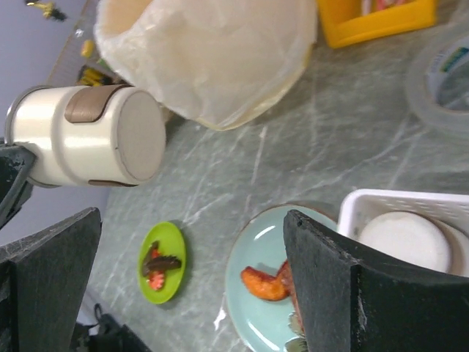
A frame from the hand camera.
What lateral direction should the gripper take to retreat from the mug?
(1) right
(2) left

1

Would the tape roll be too far for the gripper if its fingertips can move just 18cm?
(1) Yes
(2) No

1

The tape roll remains still. In the picture, must the mug travel down or up to get to it?
(1) up
(2) down

1

